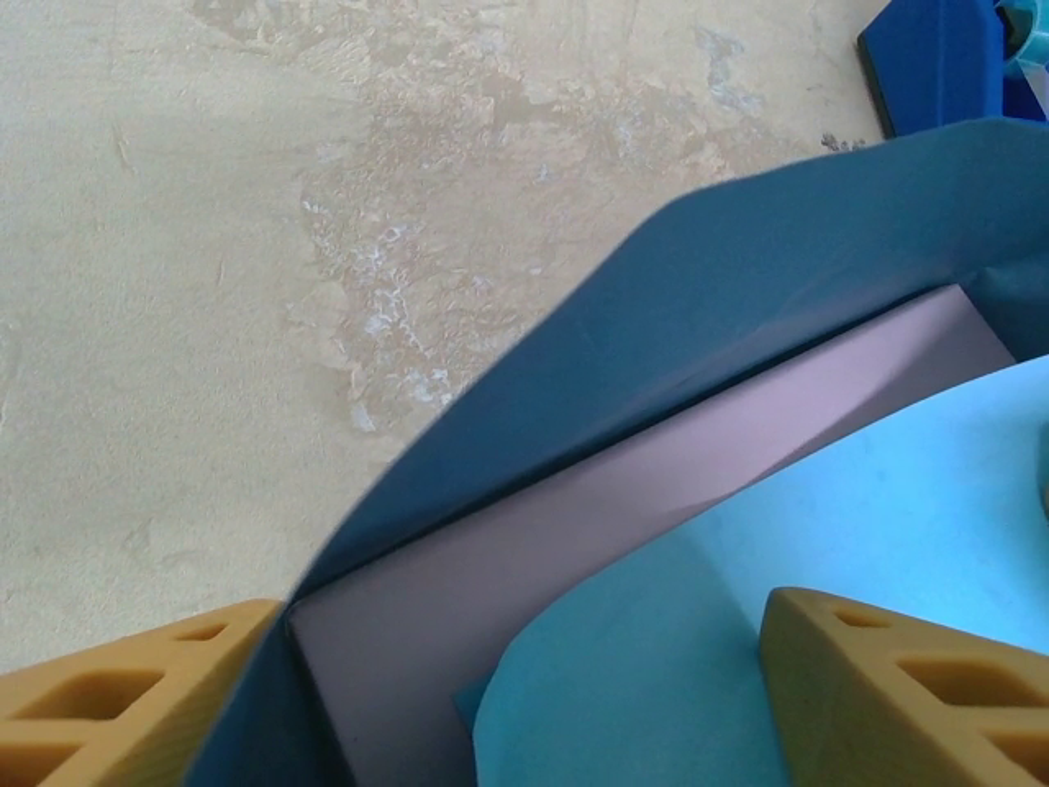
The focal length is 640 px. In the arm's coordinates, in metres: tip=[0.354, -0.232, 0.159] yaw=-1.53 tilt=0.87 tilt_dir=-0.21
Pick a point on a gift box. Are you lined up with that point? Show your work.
Gift box: at (656, 476)
Going straight down, the gripper lands at: (523, 622)
Error right in the image ≈ 0.021 m
Error up in the image ≈ 0.023 m
Image right, in the arm's axes = (cos(yaw), sin(yaw)) = (cos(-1.53), sin(-1.53)) = (0.041, -0.999)
Image up, in the arm's axes = (-sin(yaw), cos(yaw)) = (0.999, 0.041)
Move = error right × image right + error up × image up = 0.021 × (0.041, -0.999) + 0.023 × (0.999, 0.041) = (0.024, -0.020) m
New position = tip + move = (0.354, -0.232) + (0.024, -0.020) = (0.378, -0.252) m
Distance to move = √(0.024² + (-0.020)²) = 0.031 m
Lined up (within 0.02 m)? 0.031 ≥ 0.02, so no
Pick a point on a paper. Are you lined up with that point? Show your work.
Paper: at (705, 295)
Going straight down, the gripper lands at: (523, 622)
Error right in the image ≈ 0.015 m
Error up in the image ≈ 0.039 m
Image right, in the arm's axes = (cos(yaw), sin(yaw)) = (cos(-1.53), sin(-1.53)) = (0.041, -0.999)
Image up, in the arm's axes = (-sin(yaw), cos(yaw)) = (0.999, 0.041)
Move = error right × image right + error up × image up = 0.015 × (0.041, -0.999) + 0.039 × (0.999, 0.041) = (0.040, -0.013) m
New position = tip + move = (0.354, -0.232) + (0.040, -0.013) = (0.394, -0.245) m
Distance to move = √(0.040² + (-0.013)²) = 0.042 m
Lined up (within 0.02 m)? 0.042 ≥ 0.02, so no
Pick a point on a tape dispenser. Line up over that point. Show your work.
Tape dispenser: at (943, 58)
Going straight down, the gripper lands at: (523, 622)
Error right in the image ≈ 0.259 m
Error up in the image ≈ 0.290 m
Image right, in the arm's axes = (cos(yaw), sin(yaw)) = (cos(-1.53), sin(-1.53)) = (0.041, -0.999)
Image up, in the arm's axes = (-sin(yaw), cos(yaw)) = (0.999, 0.041)
Move = error right × image right + error up × image up = 0.259 × (0.041, -0.999) + 0.290 × (0.999, 0.041) = (0.300, -0.247) m
New position = tip + move = (0.354, -0.232) + (0.300, -0.247) = (0.654, -0.479) m
Distance to move = √(0.300² + (-0.247)²) = 0.389 m
Lined up before moving (within 0.02 m)? 0.389 ≥ 0.02, so no
